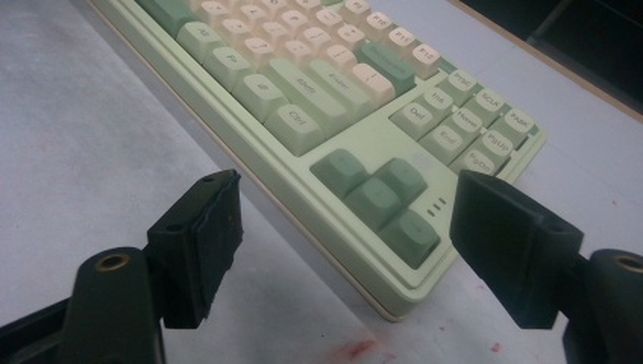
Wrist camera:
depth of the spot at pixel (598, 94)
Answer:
Around 38.5 centimeters.
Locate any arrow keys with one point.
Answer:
(379, 199)
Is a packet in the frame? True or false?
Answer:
False.
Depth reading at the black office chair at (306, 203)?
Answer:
Black office chair not visible.
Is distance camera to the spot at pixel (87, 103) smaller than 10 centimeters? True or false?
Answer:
False.
